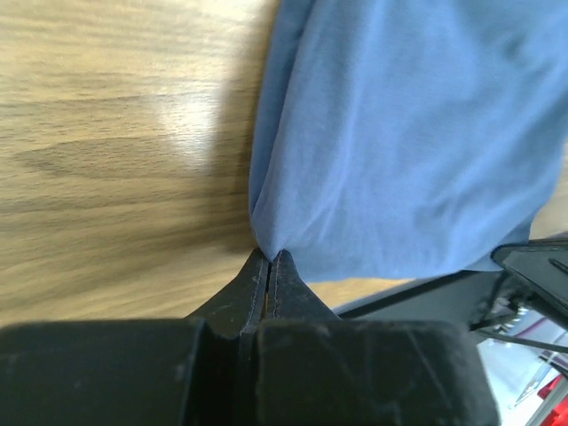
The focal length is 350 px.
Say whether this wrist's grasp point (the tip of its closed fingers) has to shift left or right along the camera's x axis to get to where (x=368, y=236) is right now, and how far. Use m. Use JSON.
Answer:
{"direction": "right", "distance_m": 0.051}

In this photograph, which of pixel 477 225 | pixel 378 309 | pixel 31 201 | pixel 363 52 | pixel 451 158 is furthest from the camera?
pixel 378 309

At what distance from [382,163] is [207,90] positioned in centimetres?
9.4

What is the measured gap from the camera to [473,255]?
0.818ft

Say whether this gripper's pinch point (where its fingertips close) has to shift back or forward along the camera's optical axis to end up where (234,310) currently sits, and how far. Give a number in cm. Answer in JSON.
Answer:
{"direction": "back", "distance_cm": 6.8}

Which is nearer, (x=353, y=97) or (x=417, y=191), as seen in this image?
(x=353, y=97)

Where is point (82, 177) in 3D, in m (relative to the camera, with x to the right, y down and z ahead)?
(-0.070, -0.014, 0.117)

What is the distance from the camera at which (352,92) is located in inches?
5.52

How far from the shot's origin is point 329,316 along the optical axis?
0.077 metres

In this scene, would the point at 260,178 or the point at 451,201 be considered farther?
the point at 451,201

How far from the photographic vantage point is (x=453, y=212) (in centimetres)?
22.0

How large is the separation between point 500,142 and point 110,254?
8.89 inches

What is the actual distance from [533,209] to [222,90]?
254mm

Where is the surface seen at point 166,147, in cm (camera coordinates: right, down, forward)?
(-4.4, -2.6, 12.7)

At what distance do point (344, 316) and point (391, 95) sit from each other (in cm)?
15.1

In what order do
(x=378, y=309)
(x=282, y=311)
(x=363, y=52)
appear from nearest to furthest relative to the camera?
(x=282, y=311)
(x=363, y=52)
(x=378, y=309)

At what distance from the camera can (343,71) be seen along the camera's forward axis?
5.30 inches

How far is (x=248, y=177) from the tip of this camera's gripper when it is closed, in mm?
35

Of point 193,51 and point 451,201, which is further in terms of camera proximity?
point 451,201

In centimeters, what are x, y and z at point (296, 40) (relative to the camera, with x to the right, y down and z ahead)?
(0.4, -6.6, 12.8)

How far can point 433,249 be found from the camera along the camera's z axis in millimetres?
223

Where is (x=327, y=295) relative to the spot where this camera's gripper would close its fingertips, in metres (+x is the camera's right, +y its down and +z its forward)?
(0.032, 0.034, 0.073)

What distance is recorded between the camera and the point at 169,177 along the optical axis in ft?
0.437

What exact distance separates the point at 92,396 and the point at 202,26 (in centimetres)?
11.6

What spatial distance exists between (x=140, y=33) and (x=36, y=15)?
0.086 ft

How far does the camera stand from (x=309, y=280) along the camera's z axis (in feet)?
0.603

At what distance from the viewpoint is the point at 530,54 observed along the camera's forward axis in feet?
0.618
